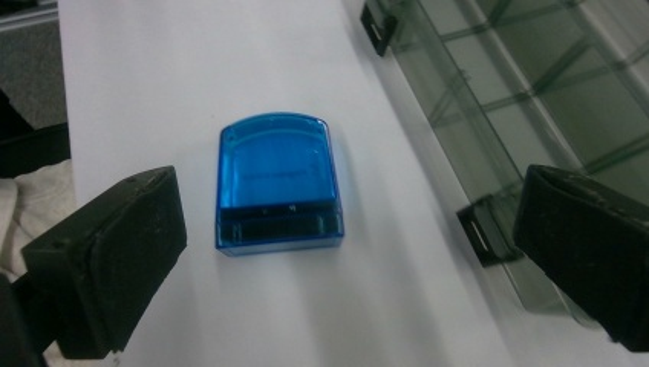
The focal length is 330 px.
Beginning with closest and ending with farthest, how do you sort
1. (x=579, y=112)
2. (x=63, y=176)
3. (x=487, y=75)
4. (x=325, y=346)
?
1. (x=325, y=346)
2. (x=579, y=112)
3. (x=487, y=75)
4. (x=63, y=176)

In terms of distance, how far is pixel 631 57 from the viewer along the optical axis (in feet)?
0.61

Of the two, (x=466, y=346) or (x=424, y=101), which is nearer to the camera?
(x=466, y=346)

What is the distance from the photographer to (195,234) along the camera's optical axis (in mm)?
146

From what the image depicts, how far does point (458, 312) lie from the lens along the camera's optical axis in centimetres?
14.0

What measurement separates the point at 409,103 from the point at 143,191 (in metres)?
0.14

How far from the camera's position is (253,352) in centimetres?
13.1

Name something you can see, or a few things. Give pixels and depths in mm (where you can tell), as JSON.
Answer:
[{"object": "smoky clear compartment box", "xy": [536, 98]}, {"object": "small translucent blue case", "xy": [277, 181], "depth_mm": 141}]

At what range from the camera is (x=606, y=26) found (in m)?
0.19

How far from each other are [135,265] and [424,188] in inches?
4.87

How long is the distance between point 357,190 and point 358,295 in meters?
0.05

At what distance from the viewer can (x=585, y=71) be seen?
0.483 ft

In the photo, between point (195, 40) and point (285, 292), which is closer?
point (285, 292)

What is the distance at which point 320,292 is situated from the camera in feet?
0.46

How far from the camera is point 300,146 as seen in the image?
148mm

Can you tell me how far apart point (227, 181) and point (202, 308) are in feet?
0.17

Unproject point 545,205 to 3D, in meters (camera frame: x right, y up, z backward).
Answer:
(0.048, -0.005, -0.071)

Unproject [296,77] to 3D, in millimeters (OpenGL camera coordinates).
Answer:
(-15, 56, -177)
